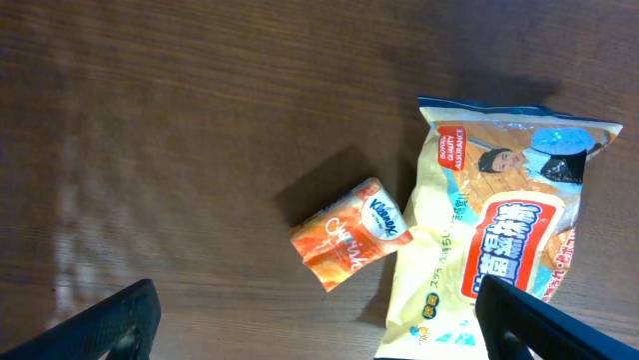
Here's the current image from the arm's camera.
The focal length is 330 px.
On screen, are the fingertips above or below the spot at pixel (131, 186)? Below.
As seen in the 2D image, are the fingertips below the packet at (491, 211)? Yes.
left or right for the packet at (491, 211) Right.
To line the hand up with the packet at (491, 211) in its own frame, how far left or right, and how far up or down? 4.6in to the right / 1.7in down.
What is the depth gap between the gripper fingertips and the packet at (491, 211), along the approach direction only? About 4.6in.
